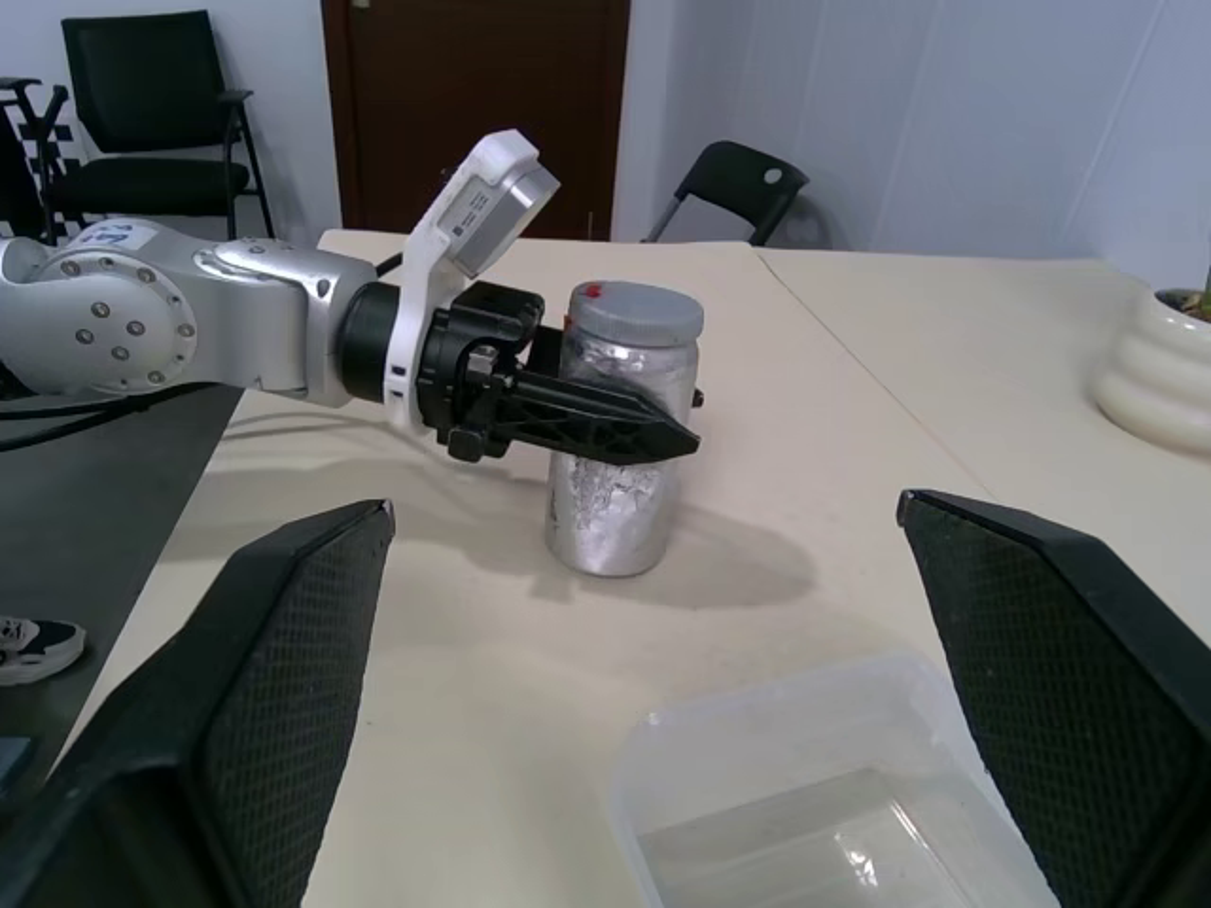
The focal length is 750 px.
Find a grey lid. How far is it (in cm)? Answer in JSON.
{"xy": [615, 311], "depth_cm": 25.8}
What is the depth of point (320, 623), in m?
0.076
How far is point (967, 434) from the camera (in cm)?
42.9
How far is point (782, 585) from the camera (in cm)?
30.7
